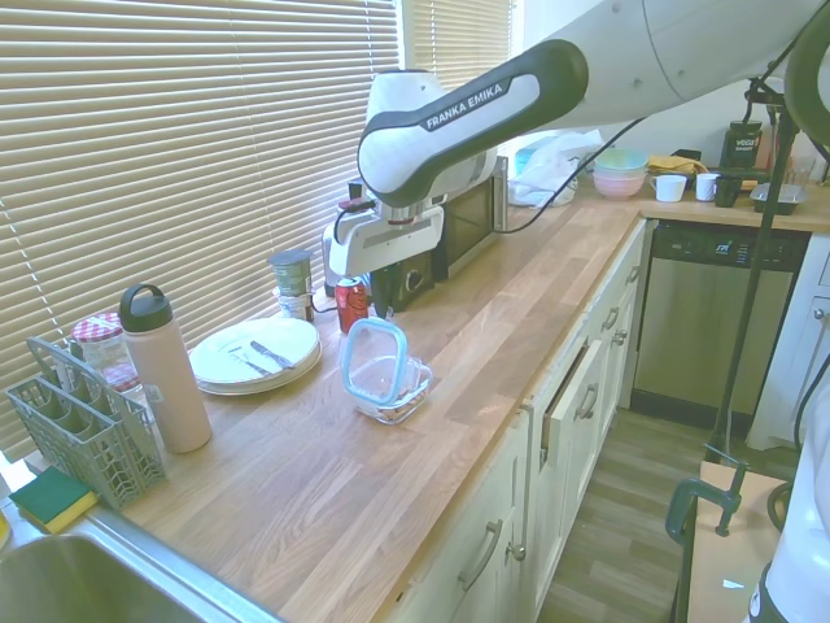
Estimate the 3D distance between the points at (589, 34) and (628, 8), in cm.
3.2
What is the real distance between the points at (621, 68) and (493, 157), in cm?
20.4
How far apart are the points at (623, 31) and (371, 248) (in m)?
0.383
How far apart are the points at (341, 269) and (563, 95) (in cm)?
34.9
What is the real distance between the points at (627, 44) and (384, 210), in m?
0.344
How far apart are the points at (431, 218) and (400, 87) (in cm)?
20.9
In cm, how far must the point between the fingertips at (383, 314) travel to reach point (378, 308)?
1.9
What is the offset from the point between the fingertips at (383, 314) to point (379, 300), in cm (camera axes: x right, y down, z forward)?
-0.4, -2.2, -2.7
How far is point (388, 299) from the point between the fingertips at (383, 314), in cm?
3.5
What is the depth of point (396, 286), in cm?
77.0
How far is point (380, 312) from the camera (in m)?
0.780
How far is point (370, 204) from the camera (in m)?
0.667
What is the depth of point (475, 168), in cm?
57.9
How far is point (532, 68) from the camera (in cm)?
42.0
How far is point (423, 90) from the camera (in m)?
0.592
